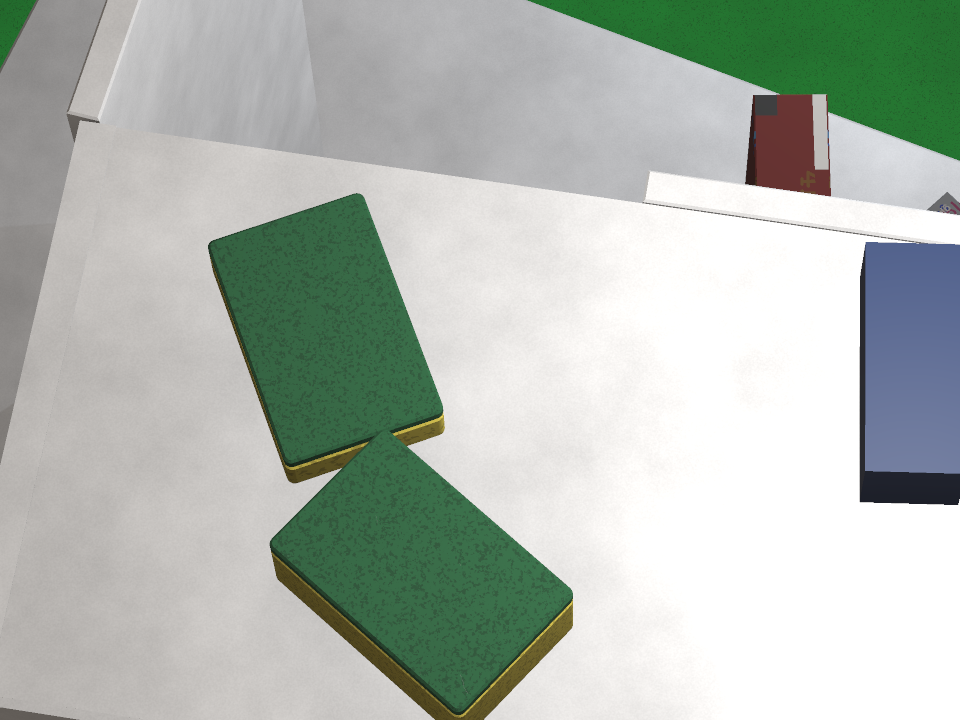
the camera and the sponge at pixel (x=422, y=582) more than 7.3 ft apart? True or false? False
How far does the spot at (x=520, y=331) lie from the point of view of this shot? About 5.0 ft
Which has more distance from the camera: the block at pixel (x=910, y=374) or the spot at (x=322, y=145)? The spot at (x=322, y=145)
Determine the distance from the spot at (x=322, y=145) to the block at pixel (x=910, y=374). About 2.1 ft
